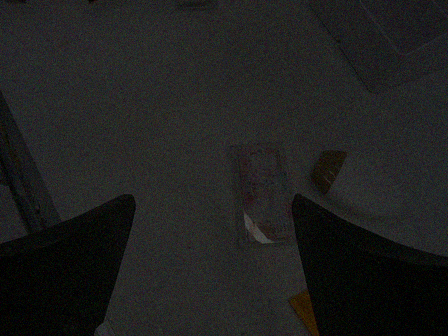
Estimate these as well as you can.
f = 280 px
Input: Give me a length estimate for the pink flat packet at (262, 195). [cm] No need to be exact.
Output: Best guess, 11 cm.
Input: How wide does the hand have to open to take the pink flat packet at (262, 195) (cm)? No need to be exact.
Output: 6 cm
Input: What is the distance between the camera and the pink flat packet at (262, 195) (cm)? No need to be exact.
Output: It's roughly 30 cm from the lens.
